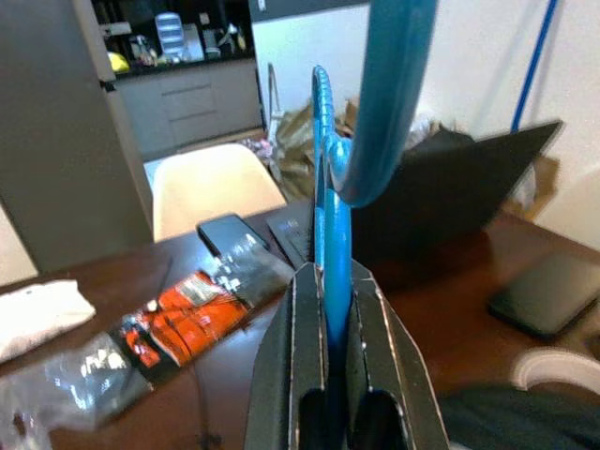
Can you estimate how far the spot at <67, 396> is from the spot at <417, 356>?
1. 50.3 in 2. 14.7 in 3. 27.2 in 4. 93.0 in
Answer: 2
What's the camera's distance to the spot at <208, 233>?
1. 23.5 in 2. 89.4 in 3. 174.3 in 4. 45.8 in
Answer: 1
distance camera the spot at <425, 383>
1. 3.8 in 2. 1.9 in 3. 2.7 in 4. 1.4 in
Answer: 3
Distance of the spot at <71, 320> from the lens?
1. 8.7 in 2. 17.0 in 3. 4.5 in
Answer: 2
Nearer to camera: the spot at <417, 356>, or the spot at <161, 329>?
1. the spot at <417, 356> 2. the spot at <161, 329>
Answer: 1
